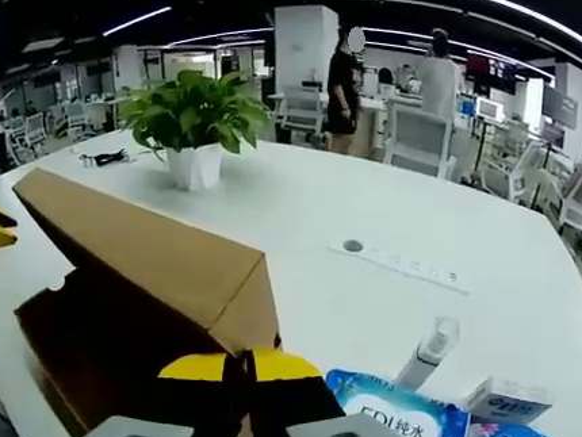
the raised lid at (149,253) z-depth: 11.7 centimeters
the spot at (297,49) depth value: 497.3 centimeters
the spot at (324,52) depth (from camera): 488.7 centimeters
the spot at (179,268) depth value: 11.1 centimeters
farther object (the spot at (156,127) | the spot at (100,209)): The spot at (156,127)
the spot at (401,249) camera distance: 54.8 centimeters
